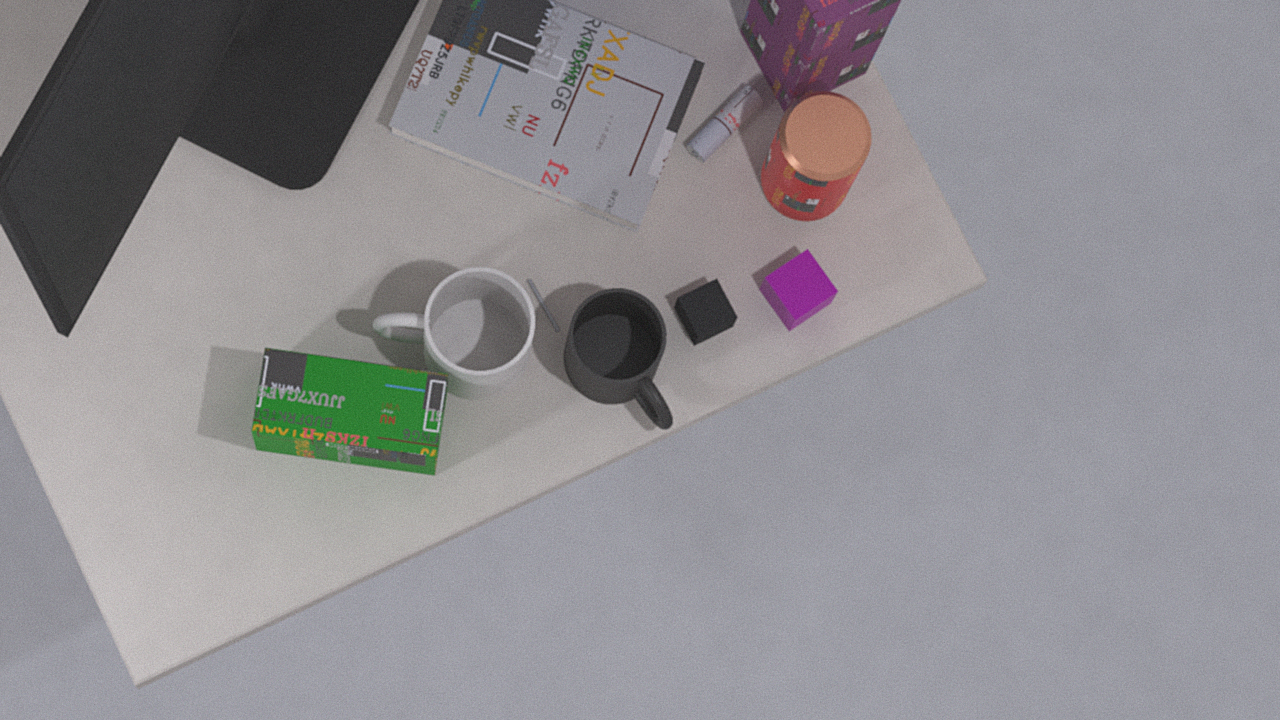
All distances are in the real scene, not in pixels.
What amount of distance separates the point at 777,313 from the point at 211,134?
0.436 metres

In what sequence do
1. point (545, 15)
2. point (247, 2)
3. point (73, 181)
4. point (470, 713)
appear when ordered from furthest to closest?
point (470, 713), point (545, 15), point (247, 2), point (73, 181)

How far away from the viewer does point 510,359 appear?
221.0 centimetres

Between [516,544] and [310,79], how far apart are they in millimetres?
822

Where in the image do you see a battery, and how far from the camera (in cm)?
[724, 124], 224.5 cm

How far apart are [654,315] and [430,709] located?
863mm

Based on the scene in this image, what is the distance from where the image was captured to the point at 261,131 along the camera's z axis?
2.226 meters

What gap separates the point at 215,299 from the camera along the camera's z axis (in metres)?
2.207

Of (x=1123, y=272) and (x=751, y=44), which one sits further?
(x=1123, y=272)

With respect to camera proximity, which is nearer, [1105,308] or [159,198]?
[159,198]

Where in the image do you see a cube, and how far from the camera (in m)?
[705, 312], 2.199 m

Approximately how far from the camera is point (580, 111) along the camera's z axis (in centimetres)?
223.4

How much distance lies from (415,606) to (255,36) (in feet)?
2.803

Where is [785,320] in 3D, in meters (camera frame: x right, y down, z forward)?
(0.107, -0.029, 2.223)

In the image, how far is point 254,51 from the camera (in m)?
2.238

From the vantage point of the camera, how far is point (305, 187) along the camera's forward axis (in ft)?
7.296

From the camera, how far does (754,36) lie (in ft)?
7.365

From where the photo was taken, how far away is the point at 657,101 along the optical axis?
2240 mm

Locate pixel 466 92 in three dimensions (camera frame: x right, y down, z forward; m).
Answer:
(-0.128, -0.197, 2.231)
